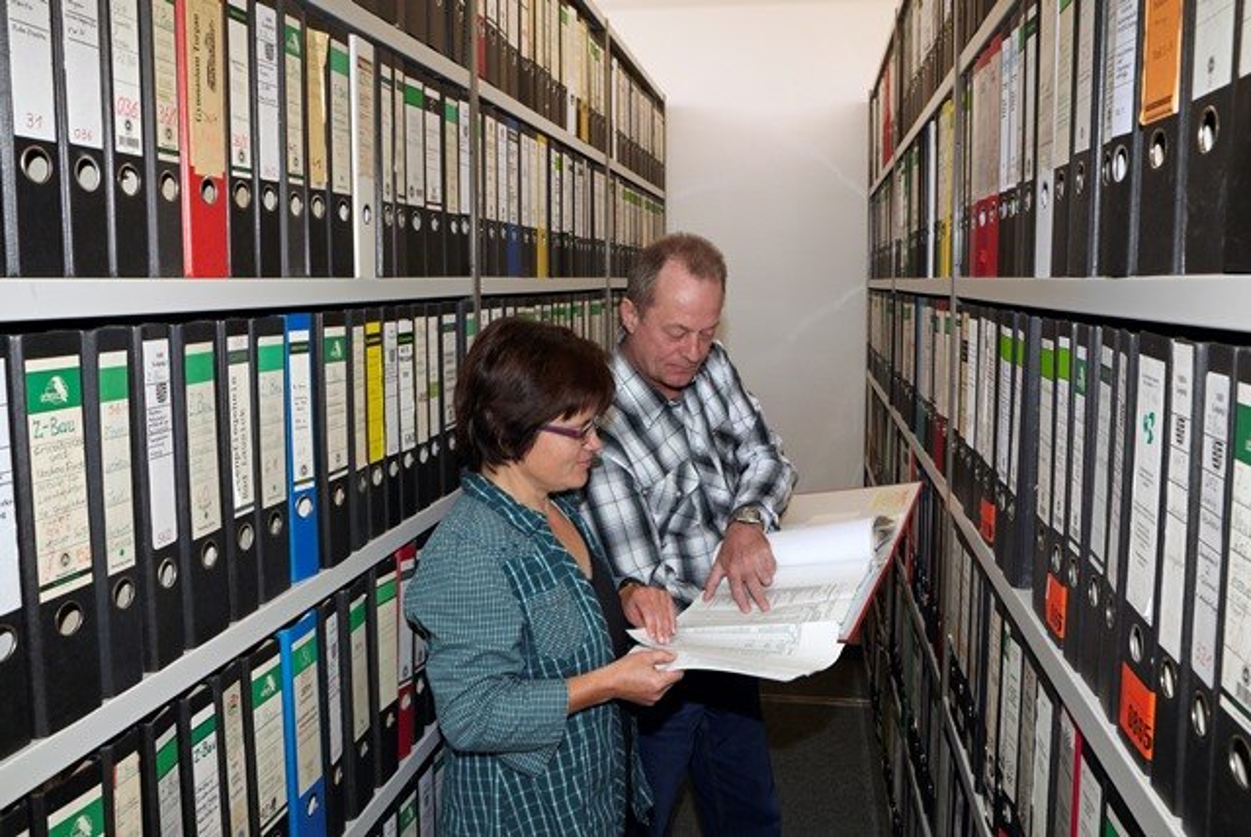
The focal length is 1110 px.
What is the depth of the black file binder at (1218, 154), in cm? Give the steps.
Endpoints: (1216, 0), (1216, 273)
Physical span ≈ 18.1 cm
Span in pixels = 273 − 0 = 273 px
Depth = focal length × physical span ÷ span in pixels = 1110 × 18.1 ÷ 273 = 73.6 cm
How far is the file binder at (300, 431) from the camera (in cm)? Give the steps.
Endpoints: (299, 314), (305, 579)
Physical span ≈ 32.3 cm
Span in pixels = √((305 − 299)² + (579 − 314)²) = 265 px
Depth = focal length × physical span ÷ span in pixels = 1110 × 32.3 ÷ 265 = 135.3 cm
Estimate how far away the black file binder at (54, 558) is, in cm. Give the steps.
Endpoints: (44, 332), (69, 724)
Physical span ≈ 32.1 cm
Span in pixels = √((69 − 44)² + (724 − 332)²) = 393 px
Depth = focal length × physical span ÷ span in pixels = 1110 × 32.1 ÷ 393 = 90.7 cm
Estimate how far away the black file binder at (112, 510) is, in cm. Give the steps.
Endpoints: (108, 328), (122, 690)
Physical span ≈ 32.1 cm
Span in pixels = √((122 − 108)² + (690 − 328)²) = 362 px
Depth = focal length × physical span ÷ span in pixels = 1110 × 32.1 ÷ 362 = 98.4 cm
